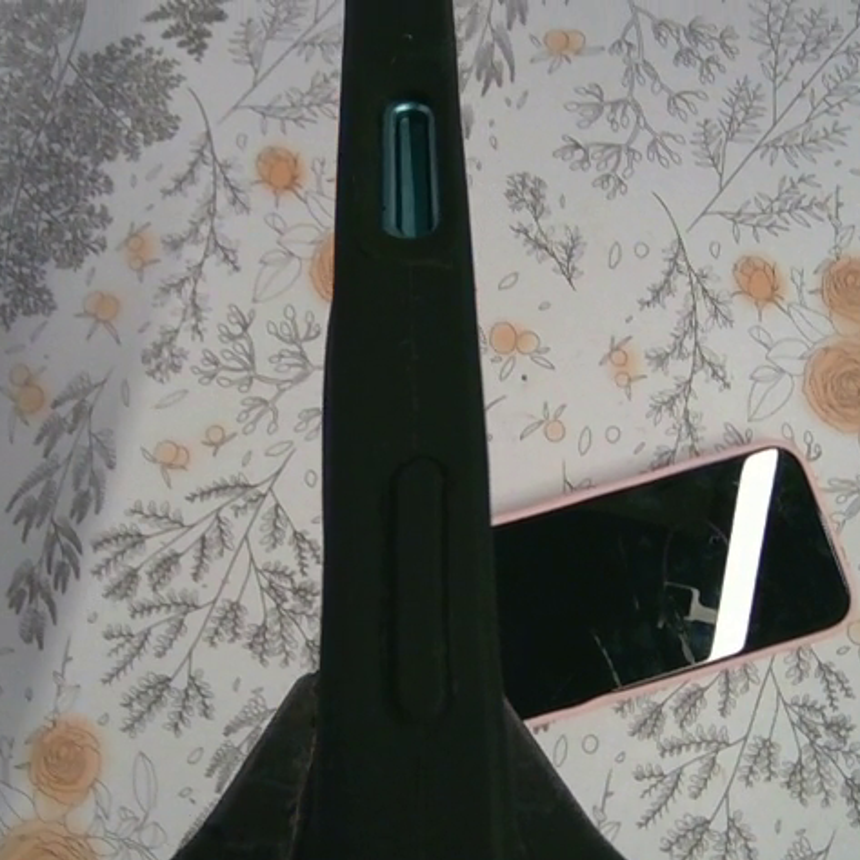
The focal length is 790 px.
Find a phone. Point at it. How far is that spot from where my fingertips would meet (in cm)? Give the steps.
Where the fingertips would meet: at (396, 719), depth ≈ 9.5 cm
Phone: at (670, 573), depth ≈ 28.8 cm
Forward = object depth - fingertip depth = 28.8 - 9.5 = 19.3 cm
Right of the fingertips ≈ 10.4 cm
Down from the fingertips ≈ 1.7 cm
Straight-line distance = √(forward² + right² + down²) = √(19.3² + 10.4² + 1.7²) = 22.0 cm
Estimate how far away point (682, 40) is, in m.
0.34
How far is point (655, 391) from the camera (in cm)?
31.3
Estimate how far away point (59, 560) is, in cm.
30.2
